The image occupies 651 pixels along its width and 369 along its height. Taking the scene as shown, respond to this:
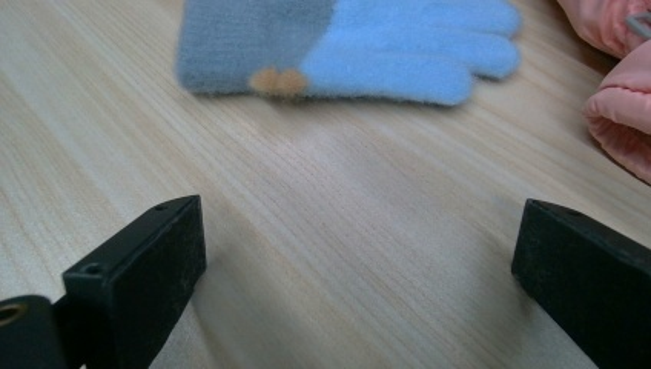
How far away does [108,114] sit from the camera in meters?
0.124

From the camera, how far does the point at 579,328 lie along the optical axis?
67 mm

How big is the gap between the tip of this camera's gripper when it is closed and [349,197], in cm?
0.5

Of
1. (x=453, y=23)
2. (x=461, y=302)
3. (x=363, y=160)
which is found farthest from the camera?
(x=453, y=23)

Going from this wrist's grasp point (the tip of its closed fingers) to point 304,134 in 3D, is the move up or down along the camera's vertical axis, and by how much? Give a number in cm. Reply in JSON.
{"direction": "up", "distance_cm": 2.4}

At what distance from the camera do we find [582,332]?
0.066m

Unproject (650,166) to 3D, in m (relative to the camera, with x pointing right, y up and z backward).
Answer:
(0.106, 0.006, -0.108)

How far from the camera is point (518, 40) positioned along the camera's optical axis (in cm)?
14.3

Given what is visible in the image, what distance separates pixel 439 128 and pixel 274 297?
81 millimetres

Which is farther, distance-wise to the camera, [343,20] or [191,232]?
[343,20]

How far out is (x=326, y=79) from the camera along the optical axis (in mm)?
118

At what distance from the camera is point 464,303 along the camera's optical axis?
3.66 inches

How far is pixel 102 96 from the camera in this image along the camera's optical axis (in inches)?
5.04

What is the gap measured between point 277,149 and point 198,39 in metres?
0.049

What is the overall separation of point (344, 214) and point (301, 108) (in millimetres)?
45

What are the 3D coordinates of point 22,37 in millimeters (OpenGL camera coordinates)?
(-131, 63, -144)

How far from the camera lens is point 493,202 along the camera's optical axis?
0.107 metres

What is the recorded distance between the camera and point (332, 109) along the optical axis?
12.5cm

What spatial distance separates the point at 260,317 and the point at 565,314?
2.85 inches

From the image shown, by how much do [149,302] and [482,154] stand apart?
0.108 metres

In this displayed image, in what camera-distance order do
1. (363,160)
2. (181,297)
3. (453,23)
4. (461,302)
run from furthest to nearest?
(453,23), (363,160), (461,302), (181,297)

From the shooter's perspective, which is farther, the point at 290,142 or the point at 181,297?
the point at 290,142

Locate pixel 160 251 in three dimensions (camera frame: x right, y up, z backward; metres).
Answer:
(-0.031, -0.013, -0.063)

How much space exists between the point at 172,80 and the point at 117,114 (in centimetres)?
2.4

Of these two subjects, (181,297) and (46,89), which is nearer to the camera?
(181,297)

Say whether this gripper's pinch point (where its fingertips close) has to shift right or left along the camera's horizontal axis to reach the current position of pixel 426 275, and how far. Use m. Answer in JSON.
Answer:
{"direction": "right", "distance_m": 0.020}

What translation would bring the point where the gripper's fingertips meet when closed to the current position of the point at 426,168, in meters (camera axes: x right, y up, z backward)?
(0.025, 0.012, -0.001)
